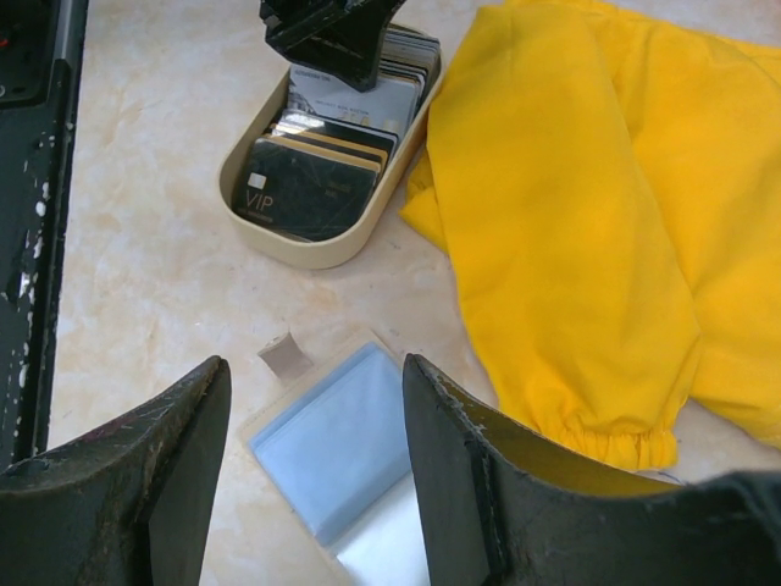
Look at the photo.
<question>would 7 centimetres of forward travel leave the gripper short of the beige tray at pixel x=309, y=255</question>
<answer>Yes</answer>
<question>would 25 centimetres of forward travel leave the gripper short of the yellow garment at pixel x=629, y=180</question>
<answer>No</answer>
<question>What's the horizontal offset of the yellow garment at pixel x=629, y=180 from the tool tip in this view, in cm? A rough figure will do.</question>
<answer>Right by 17 centimetres</answer>
